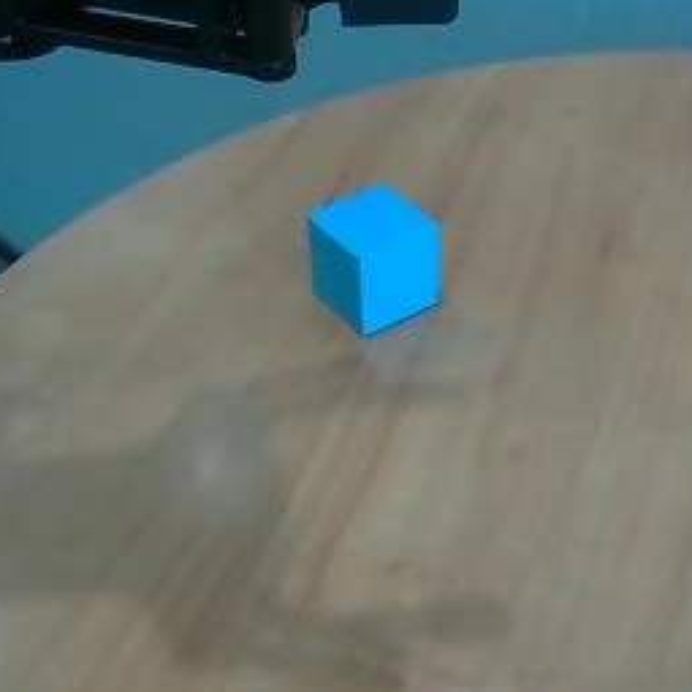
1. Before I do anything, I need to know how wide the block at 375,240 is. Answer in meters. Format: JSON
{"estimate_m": 0.044}
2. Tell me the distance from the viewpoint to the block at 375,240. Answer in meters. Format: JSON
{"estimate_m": 0.326}
